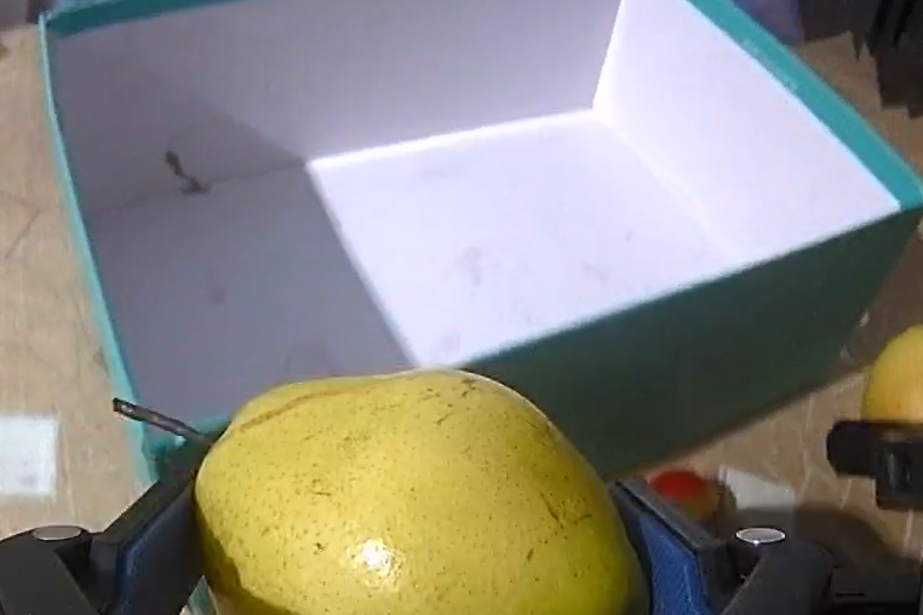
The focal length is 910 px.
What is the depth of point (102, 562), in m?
0.105
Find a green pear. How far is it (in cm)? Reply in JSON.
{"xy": [416, 551], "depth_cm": 10.9}
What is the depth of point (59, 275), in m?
0.378
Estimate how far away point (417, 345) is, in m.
0.366
